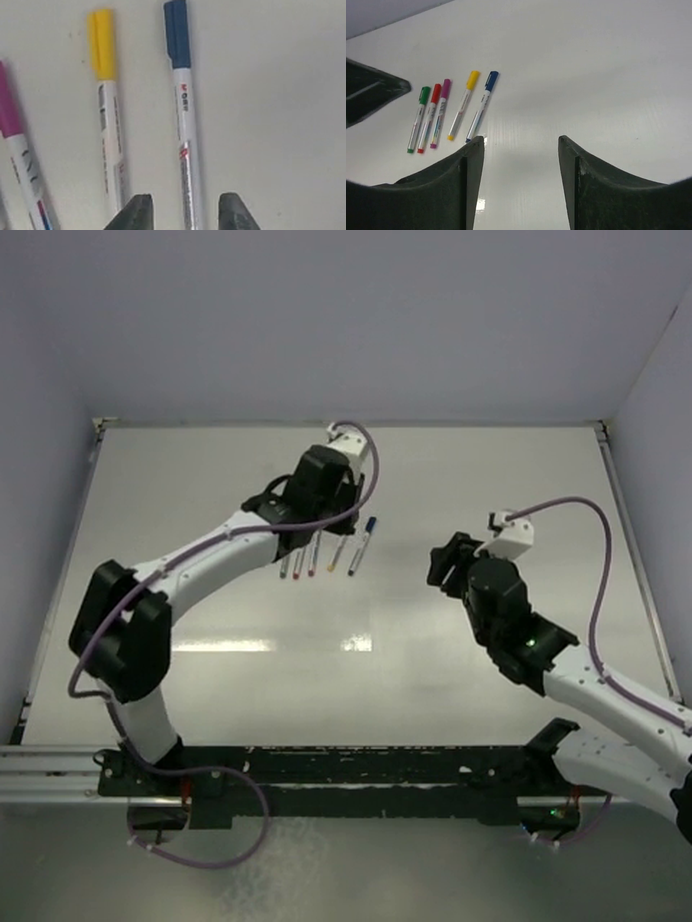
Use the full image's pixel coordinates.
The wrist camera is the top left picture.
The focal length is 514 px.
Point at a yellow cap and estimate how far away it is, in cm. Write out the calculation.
Location: (100, 44)
Edges: (99, 9), (103, 80)
Size in pixels = √((103 − 99)² + (80 − 9)²) = 71 px
Physical size ≈ 4.0 cm
Distance from the camera = focal length × physical size / size in pixels = 514 × 4.0 / 71 = 29.0 cm
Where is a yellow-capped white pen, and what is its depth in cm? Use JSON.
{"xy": [108, 122], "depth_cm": 28.1}
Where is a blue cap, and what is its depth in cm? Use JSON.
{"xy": [178, 32], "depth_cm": 29.0}
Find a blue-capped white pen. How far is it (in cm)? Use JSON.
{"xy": [185, 134], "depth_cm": 29.3}
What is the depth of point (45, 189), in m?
0.282
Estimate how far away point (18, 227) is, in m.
0.278
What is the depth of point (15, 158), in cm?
27.3
